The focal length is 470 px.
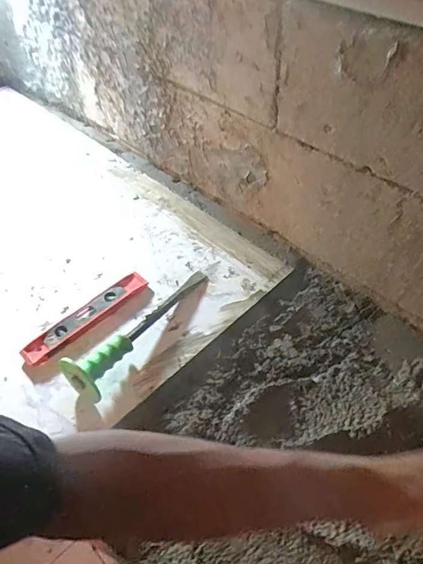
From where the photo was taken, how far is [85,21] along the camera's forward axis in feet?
3.141

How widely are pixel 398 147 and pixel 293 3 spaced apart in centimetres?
21.6

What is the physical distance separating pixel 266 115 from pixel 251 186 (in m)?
0.156

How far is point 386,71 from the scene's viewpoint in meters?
0.519

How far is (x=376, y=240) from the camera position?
0.680 meters

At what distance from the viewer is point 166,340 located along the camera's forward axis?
0.730 metres

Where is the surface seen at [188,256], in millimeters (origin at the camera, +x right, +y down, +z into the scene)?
(-42, -47, 849)

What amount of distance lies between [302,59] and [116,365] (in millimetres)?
494

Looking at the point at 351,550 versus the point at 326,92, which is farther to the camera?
the point at 326,92

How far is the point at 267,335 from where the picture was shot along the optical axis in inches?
28.97

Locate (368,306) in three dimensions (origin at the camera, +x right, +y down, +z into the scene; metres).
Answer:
(0.256, 0.039, 0.755)

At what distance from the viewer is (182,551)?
21.42 inches

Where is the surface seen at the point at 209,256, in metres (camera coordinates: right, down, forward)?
(-0.003, -0.045, 0.838)

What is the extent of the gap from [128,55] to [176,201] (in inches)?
10.92

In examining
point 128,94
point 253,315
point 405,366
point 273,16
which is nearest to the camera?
point 273,16

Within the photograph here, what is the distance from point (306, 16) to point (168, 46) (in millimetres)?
312

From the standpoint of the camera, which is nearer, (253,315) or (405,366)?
(405,366)

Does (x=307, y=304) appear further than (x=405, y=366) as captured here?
Yes

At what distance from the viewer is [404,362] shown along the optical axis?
672 millimetres

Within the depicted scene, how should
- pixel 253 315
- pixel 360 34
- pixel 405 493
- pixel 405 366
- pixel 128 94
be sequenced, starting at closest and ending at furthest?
pixel 405 493
pixel 360 34
pixel 405 366
pixel 253 315
pixel 128 94

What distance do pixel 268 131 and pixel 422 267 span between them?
299mm

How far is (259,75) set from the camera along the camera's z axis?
2.185ft

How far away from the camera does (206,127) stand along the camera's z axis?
81.5 cm
